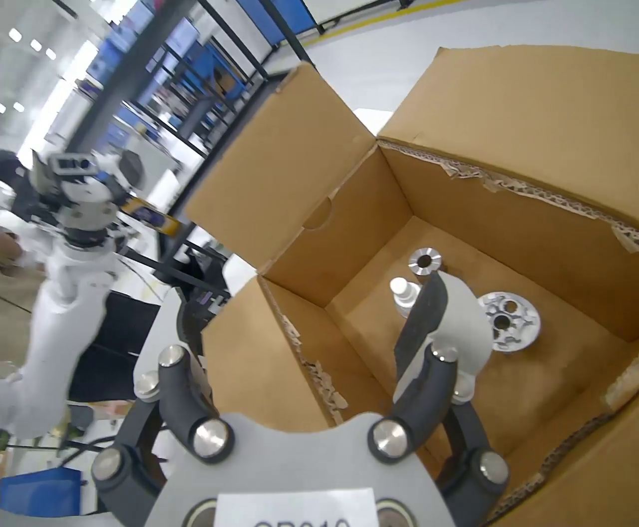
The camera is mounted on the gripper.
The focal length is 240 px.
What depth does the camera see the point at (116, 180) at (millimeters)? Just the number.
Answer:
338
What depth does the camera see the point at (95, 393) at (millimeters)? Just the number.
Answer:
673
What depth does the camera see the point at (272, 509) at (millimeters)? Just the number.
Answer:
49
